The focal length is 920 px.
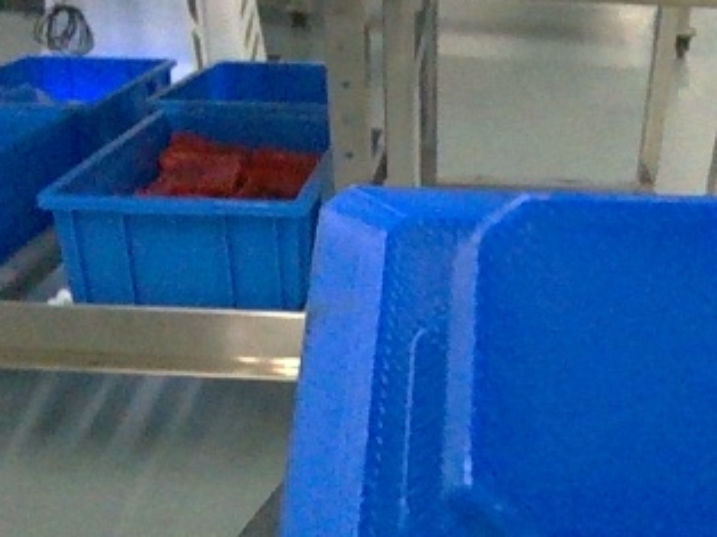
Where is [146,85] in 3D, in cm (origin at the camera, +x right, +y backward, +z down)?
(-42.9, -196.4, -37.7)

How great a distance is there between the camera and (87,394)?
5.685ft

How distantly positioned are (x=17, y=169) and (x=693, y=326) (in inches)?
60.38

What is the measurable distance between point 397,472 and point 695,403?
0.021 meters

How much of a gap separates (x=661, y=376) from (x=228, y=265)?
1.227 m

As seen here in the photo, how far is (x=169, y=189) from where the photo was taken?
1.531m

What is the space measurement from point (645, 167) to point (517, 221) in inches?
77.61

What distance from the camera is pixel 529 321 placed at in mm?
62

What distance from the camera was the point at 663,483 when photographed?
58 mm

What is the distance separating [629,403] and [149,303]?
4.240ft

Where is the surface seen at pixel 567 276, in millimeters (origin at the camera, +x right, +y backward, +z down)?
(15, -64, 1)

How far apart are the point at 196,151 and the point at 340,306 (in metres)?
1.603

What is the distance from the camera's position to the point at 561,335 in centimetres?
6.2

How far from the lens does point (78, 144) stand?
1702mm

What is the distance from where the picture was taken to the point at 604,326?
0.206ft

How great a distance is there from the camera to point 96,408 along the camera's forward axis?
1697 millimetres

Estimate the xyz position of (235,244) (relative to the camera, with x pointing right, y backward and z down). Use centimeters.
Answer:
(-16.0, -125.8, -3.2)

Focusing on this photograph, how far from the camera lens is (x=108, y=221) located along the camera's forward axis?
1.266m
